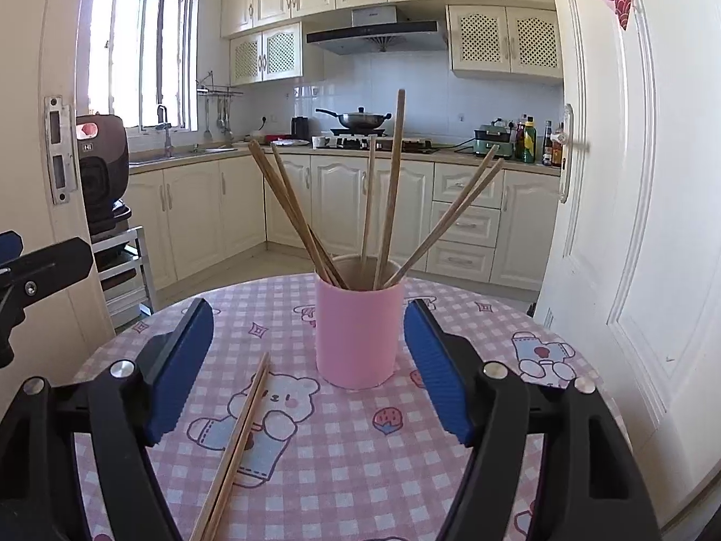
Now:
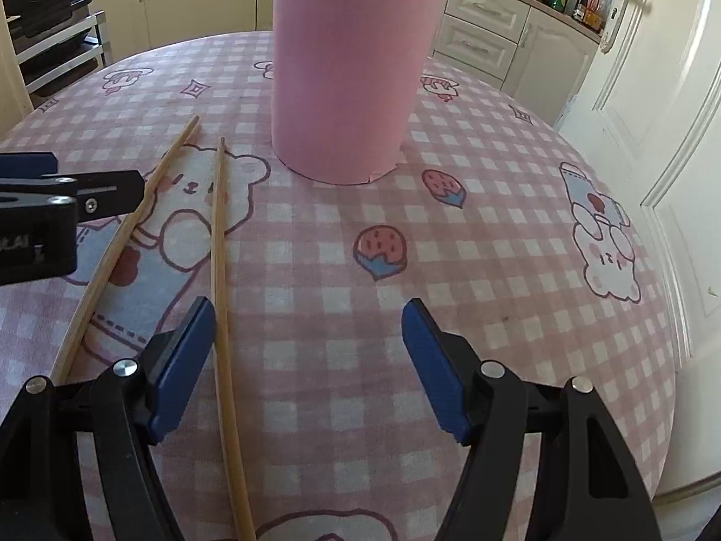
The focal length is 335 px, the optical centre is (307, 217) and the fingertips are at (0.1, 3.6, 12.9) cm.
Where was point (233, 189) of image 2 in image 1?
[300, 398]
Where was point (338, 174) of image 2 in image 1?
[359, 384]
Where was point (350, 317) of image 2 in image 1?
[374, 453]
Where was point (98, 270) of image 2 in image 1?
[230, 442]
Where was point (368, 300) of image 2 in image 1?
[383, 444]
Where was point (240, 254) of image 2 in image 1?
[311, 430]
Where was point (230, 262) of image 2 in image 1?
[306, 435]
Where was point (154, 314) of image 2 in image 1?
[268, 462]
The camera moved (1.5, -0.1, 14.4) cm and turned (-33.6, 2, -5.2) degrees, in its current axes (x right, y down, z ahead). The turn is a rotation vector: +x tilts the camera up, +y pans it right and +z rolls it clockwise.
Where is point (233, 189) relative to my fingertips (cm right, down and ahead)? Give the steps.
In image 1: (300, 398)
Lens distortion: large, but it has little effect on this depth
Without the rotation = (300, 398) rotated by (33.6, -2, 5.2) degrees = (283, 185)
Disparity in x = 283 − 233 = 50 px
Pixels from centre = 283 − 307 = -24 px
Depth = (focal length × move right − pixels from centre × move ahead) ÷ disparity = (335 × 1.5 − (-24) × 14.4) ÷ 50 = (502.5 − (-345.6)) ÷ 50 = 848.1 ÷ 50 = 17.0 cm
Right of the camera ≈ -3.9 cm
Down from the camera ≈ -1.5 cm
Offset = (right, down, depth) − fingertips = (-3.9, -1.5, 17.0) − (0.1, 3.6, 12.9) = (-4.0, -5.1, 4.1) cm
Between the fingers? no
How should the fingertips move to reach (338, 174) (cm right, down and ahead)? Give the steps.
In image 1: (359, 384)
Lens distortion: too large to triangulate
Depth by eye ≈ 17.7 cm
Right of the camera = (x − centre x) × depth ÷ focal length = (338 − 307) × 17.7 ÷ 335 = 1.6 cm
Down from the camera = (y − centre y) × depth ÷ focal length = (174 − 217) × 17.7 ÷ 335 = -2.3 cm
Offset = (right, down, depth) − fingertips = (1.6, -2.3, 17.7) − (0.1, 3.6, 12.9) = (1.5, -5.9, 4.8) cm
Between the fingers? no
